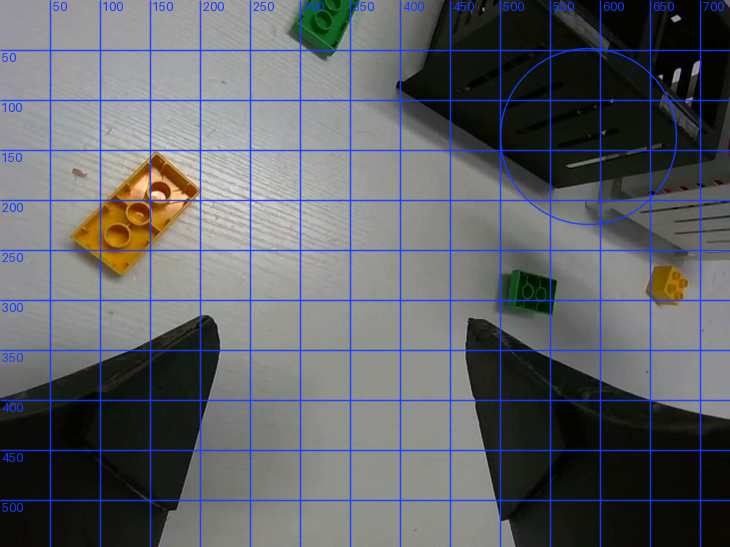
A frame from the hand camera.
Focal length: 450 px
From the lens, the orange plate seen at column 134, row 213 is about twenty-five centimetres away.
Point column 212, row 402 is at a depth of twenty-eight centimetres.
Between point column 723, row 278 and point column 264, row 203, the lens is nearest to point column 264, row 203.
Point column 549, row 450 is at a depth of eight centimetres.
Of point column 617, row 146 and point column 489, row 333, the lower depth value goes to point column 489, row 333.
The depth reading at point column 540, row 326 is forty-one centimetres.
